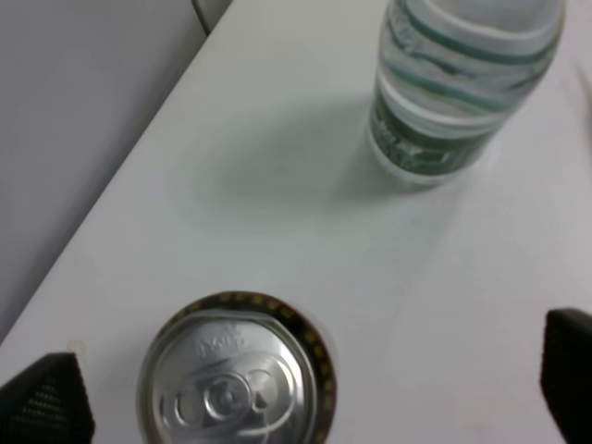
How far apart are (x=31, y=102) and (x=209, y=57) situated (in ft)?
0.368

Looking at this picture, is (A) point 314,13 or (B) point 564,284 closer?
(B) point 564,284

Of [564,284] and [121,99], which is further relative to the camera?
[121,99]

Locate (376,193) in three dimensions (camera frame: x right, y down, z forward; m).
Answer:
(0.044, -0.014, 0.304)

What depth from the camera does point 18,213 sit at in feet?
1.037

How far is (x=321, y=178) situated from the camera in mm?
312

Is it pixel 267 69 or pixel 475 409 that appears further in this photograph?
pixel 267 69

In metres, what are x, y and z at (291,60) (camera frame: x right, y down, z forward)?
(-0.002, -0.097, 0.346)

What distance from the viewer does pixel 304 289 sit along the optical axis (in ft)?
0.965

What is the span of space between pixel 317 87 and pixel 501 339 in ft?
0.568

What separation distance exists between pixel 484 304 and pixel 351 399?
0.262 ft

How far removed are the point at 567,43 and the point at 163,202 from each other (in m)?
0.242

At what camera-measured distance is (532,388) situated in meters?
0.267

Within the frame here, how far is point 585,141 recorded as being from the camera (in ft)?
0.972

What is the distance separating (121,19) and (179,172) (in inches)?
3.67

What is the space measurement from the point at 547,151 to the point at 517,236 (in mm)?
50

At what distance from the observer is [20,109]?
29.1 cm

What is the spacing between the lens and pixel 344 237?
30.0 centimetres

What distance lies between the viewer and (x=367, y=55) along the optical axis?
1.106ft

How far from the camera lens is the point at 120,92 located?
345 millimetres

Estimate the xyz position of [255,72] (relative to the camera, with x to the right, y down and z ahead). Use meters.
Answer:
(-0.024, -0.090, 0.347)
